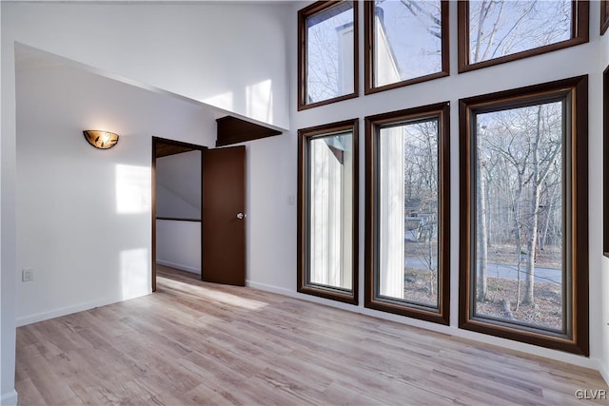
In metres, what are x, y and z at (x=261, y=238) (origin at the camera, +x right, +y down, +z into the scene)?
(-0.58, 0.47, 3.99)

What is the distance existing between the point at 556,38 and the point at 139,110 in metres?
4.18

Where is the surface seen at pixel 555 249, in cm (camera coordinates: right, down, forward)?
(192, 36, 228)

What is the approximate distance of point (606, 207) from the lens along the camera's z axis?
1980 mm

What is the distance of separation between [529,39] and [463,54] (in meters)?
0.45

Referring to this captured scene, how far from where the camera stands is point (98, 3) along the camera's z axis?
198cm

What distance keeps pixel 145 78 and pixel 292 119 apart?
1.80m

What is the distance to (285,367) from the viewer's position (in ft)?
6.81

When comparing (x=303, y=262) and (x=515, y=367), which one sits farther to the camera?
(x=303, y=262)

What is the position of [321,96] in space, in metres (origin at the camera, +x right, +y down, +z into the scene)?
(0.20, -1.26, 3.52)

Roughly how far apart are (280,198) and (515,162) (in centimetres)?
246

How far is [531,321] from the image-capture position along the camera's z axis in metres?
2.35

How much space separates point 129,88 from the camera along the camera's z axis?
11.8ft

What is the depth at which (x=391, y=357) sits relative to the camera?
7.23 ft

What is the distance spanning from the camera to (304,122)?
3.57 meters

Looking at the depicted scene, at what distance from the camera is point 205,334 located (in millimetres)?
2588

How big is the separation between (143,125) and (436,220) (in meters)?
3.55

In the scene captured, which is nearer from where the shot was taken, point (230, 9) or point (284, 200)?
point (230, 9)

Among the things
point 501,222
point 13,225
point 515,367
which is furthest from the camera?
point 501,222

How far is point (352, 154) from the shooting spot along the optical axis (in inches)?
128

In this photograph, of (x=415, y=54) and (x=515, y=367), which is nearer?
(x=515, y=367)

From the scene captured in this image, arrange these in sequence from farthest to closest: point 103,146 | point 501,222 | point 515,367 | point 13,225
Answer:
1. point 103,146
2. point 501,222
3. point 515,367
4. point 13,225

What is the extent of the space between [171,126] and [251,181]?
50.8 inches
